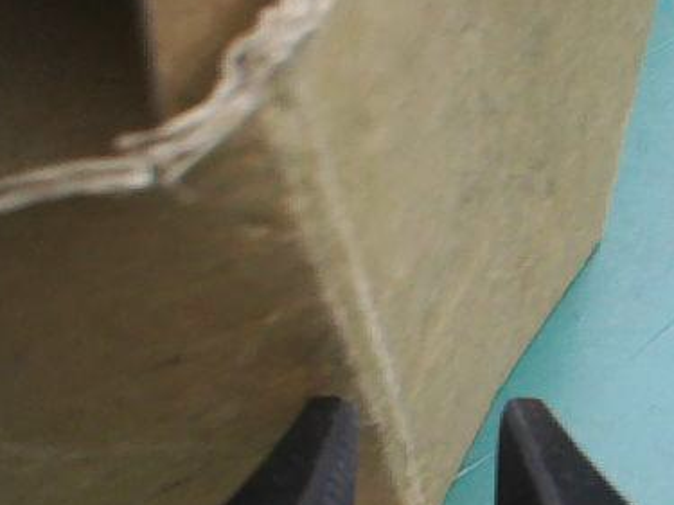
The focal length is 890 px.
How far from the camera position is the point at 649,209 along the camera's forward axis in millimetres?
264

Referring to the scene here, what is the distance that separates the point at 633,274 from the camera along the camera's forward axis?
0.833 feet

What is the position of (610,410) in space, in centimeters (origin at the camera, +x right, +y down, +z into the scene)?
(7.3, 4.3, 23.5)

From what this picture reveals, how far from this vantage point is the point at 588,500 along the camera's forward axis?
3.54 inches

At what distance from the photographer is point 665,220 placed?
10.29 inches

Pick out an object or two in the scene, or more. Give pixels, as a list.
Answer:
- board (381, 286)

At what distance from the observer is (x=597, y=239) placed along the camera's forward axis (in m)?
0.25

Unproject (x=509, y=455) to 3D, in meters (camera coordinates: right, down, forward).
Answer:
(0.021, 0.024, 0.105)

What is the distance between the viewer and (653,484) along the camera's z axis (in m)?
0.23

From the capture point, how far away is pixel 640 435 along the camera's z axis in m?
0.23

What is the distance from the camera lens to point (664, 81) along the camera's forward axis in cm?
28.7
